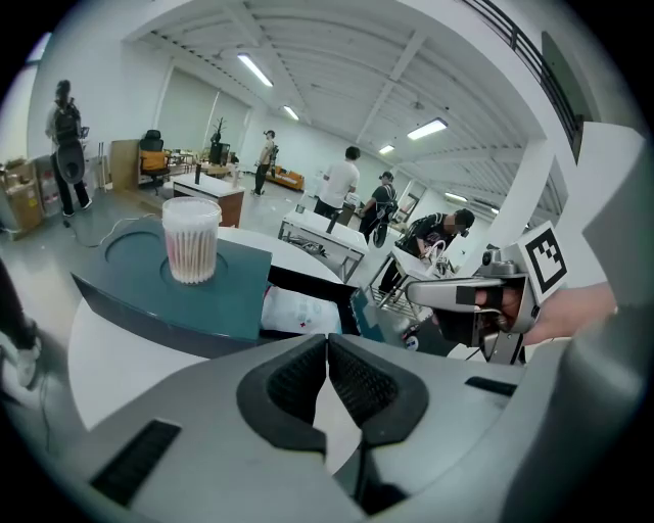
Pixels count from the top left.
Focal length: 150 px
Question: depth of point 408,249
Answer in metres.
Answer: 1.760 m

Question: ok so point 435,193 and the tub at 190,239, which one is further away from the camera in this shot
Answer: point 435,193

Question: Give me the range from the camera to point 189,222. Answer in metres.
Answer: 0.117 m

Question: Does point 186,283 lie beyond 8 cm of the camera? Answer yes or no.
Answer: yes

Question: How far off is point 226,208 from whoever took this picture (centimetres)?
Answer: 121.4 cm

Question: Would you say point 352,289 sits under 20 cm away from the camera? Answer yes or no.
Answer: no

